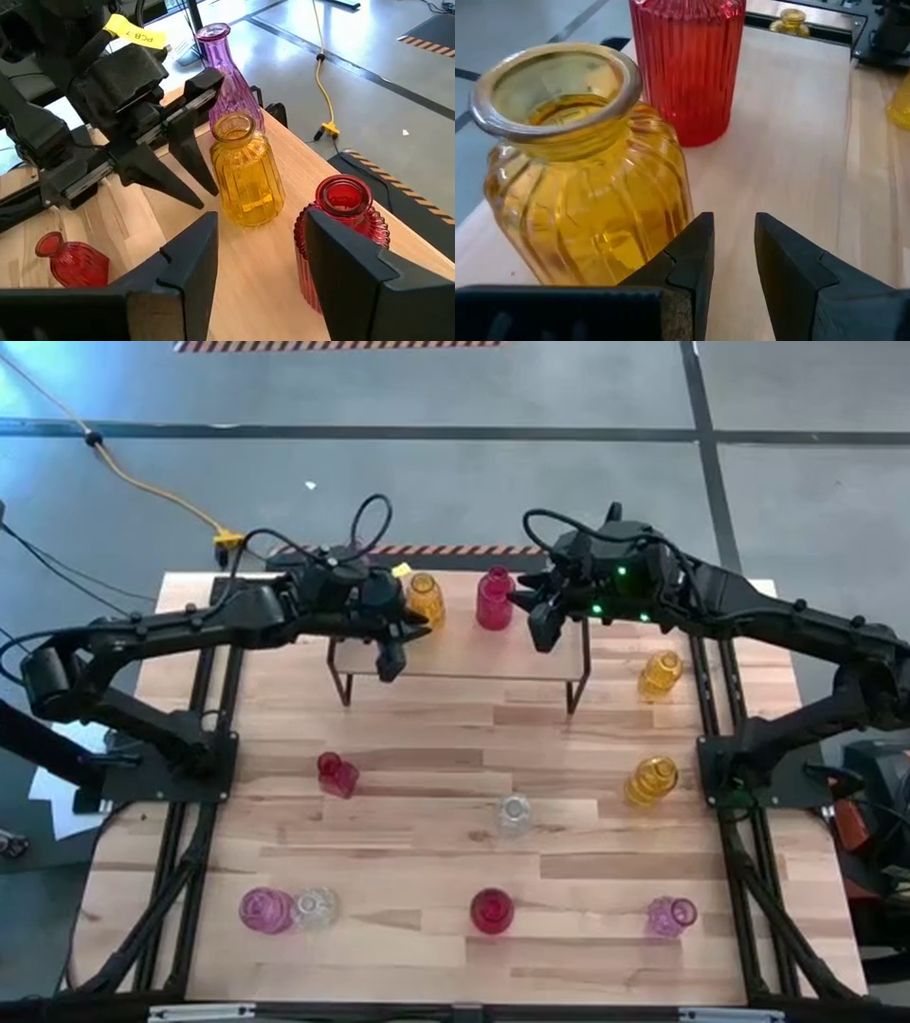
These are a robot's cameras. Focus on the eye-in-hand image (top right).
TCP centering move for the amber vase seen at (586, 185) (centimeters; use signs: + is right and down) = (-3.8, -2.9)
